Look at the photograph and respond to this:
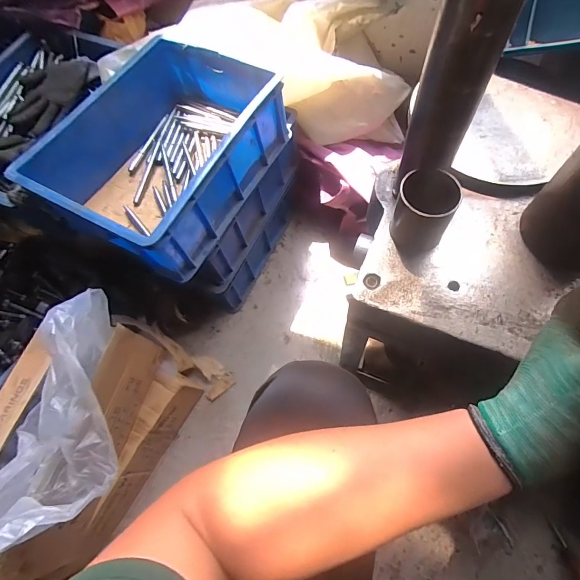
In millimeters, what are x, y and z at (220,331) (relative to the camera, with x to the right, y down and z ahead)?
(-164, 99, 912)

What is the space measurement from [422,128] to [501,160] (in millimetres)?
192

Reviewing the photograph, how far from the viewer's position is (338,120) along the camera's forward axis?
0.799 metres

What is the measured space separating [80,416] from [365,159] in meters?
0.716

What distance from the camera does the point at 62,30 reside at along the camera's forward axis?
30.28 inches

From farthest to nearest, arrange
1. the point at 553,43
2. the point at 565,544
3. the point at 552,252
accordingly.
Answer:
1. the point at 565,544
2. the point at 553,43
3. the point at 552,252

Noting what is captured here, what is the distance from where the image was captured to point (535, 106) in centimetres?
50.8

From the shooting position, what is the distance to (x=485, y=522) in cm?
65.7

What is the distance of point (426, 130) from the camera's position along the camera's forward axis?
370 mm

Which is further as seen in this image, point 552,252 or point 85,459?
point 85,459

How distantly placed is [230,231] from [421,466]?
564mm

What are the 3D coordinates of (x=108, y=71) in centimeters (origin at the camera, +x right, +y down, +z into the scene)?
(-32.4, -39.8, 67.3)

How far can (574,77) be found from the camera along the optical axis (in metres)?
0.548

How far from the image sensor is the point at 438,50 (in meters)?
0.303

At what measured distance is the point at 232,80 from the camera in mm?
726

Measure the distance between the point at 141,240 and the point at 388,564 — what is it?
0.736 meters

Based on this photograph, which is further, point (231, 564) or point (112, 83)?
point (112, 83)

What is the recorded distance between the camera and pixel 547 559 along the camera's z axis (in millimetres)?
670

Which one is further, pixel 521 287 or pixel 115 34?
pixel 115 34

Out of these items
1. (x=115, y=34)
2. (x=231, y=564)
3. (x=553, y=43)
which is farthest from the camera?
(x=115, y=34)

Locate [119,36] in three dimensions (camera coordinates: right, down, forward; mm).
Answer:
(-399, -603, 875)

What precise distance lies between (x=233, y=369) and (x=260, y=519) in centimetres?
61.6

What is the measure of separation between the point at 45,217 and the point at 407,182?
661mm
